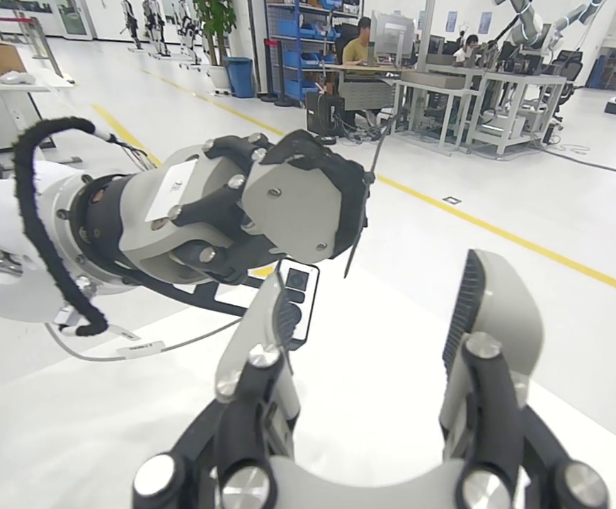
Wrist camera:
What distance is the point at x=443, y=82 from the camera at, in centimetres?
332.1 centimetres

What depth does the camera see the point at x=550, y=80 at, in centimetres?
302.6 centimetres

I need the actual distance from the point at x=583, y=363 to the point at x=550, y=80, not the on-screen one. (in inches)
131.9 inches

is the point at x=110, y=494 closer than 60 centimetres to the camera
yes

